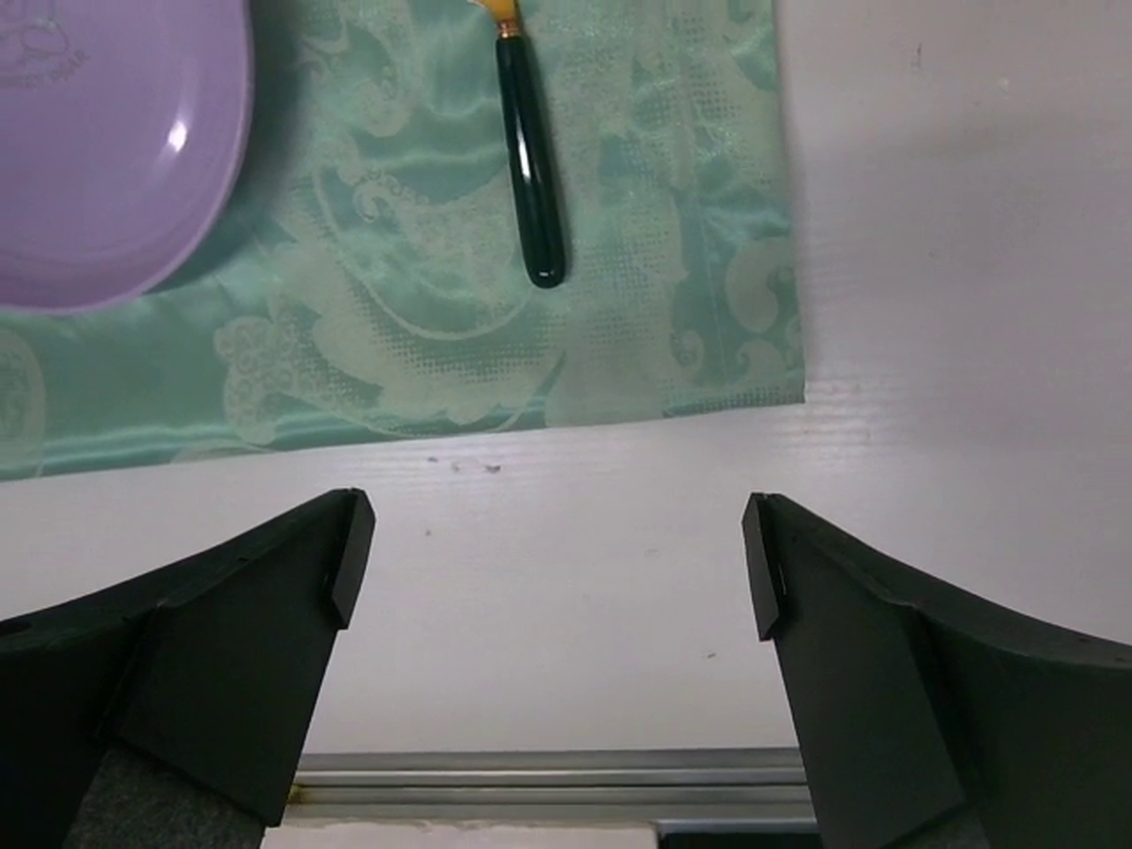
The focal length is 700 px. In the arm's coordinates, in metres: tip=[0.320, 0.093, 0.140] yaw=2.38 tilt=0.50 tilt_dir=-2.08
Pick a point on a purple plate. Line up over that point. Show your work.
Purple plate: at (124, 92)
Going straight down, the gripper lands at: (612, 348)
Error right in the image ~ -0.175 m
Error up in the image ~ 0.090 m
Image right, in the arm's axes = (cos(yaw), sin(yaw)) = (cos(2.38), sin(2.38)) = (-0.724, 0.690)
Image up, in the arm's axes = (-sin(yaw), cos(yaw)) = (-0.690, -0.724)
Move = error right * image right + error up * image up = -0.175 * (-0.724, 0.690) + 0.090 * (-0.690, -0.724) = (0.065, -0.186) m
New position = tip + move = (0.320, 0.093) + (0.065, -0.186) = (0.385, -0.093) m
Length of the move = sqrt(0.065**2 + (-0.186)**2) = 0.197 m
Lined up already (within 0.02 m)? 0.197 >= 0.02, so no
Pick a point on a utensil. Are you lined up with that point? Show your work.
Utensil: at (527, 140)
Going straight down, the gripper lands at: (612, 348)
Error right in the image ~ -0.029 m
Error up in the image ~ 0.073 m
Image right, in the arm's axes = (cos(yaw), sin(yaw)) = (cos(2.38), sin(2.38)) = (-0.724, 0.690)
Image up, in the arm's axes = (-sin(yaw), cos(yaw)) = (-0.690, -0.724)
Move = error right * image right + error up * image up = -0.029 * (-0.724, 0.690) + 0.073 * (-0.690, -0.724) = (-0.029, -0.073) m
New position = tip + move = (0.320, 0.093) + (-0.029, -0.073) = (0.291, 0.020) m
Length of the move = sqrt((-0.029)**2 + (-0.073)**2) = 0.079 m
Lined up (within 0.02 m)? 0.079 >= 0.02, so no
